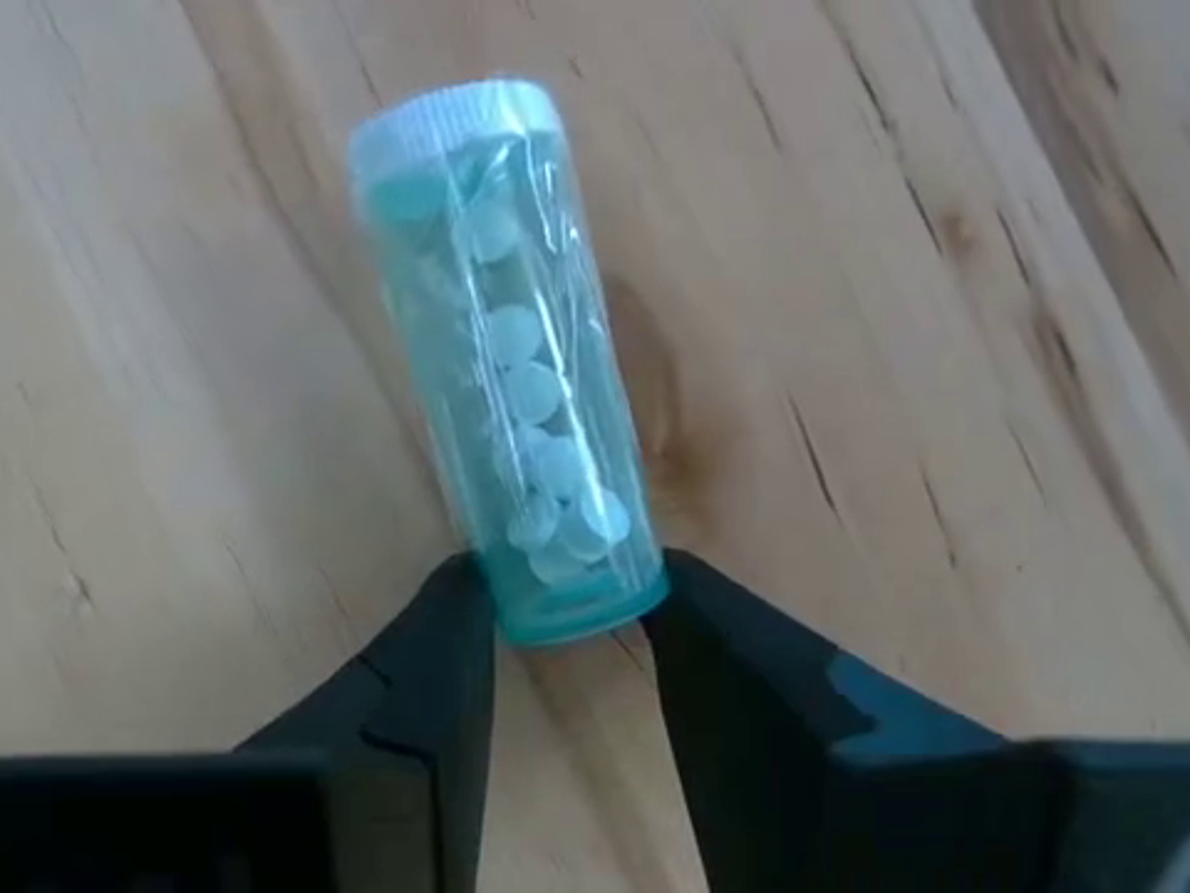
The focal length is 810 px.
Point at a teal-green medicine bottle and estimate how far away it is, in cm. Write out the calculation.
Pixel: (504, 375)
Endpoints: (441, 90), (567, 642)
Apparent size = √((567 - 441)² + (642 - 90)²) = 566 px
Real size ≈ 6.3 cm
Depth = focal length × real size / apparent size = 810 × 6.3 / 566 = 9.0 cm
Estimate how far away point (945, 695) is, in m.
0.105
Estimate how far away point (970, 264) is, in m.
0.104
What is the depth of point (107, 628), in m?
0.109
